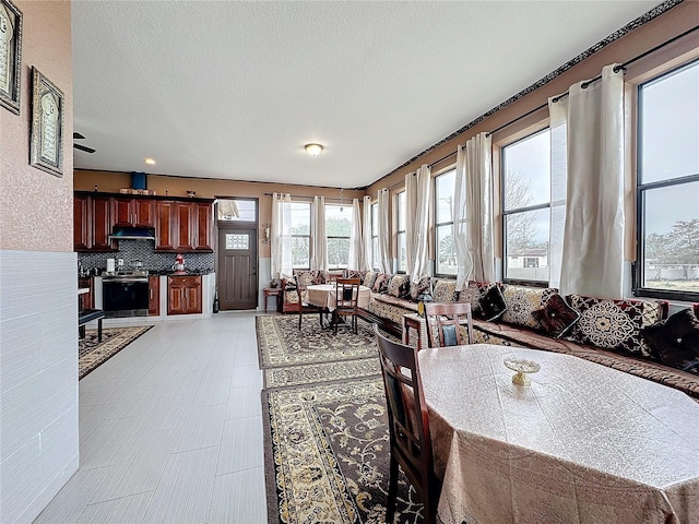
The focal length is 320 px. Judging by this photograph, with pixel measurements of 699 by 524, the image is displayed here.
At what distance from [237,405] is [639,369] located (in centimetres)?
292

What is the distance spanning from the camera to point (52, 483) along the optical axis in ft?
5.36

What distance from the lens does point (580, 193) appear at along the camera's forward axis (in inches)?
113

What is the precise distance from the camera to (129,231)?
253 inches

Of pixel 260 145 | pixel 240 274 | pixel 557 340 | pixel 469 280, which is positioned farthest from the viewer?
pixel 240 274

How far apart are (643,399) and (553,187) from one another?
2568 millimetres

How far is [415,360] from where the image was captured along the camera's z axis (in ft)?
3.65

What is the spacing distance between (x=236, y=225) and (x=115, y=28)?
5105 mm

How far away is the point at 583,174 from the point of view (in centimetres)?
283

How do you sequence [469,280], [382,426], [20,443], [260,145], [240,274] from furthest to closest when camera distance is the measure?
[240,274]
[260,145]
[469,280]
[382,426]
[20,443]

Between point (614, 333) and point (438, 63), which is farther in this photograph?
point (438, 63)

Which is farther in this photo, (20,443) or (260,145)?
(260,145)

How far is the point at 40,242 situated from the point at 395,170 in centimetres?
582

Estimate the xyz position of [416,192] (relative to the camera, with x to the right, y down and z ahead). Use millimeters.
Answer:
(1215, -1255, 5711)

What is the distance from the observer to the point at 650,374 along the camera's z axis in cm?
196

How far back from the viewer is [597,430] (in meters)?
0.98

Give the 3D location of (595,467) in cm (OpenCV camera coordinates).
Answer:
(64, 53, 81)

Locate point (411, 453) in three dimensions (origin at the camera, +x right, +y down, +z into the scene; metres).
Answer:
(0.25, 0.77, 1.27)

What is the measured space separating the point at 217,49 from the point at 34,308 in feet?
7.93

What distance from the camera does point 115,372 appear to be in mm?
3357

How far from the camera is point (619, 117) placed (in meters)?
2.56

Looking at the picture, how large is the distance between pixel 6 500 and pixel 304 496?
1271 mm

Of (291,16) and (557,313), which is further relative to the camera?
(557,313)
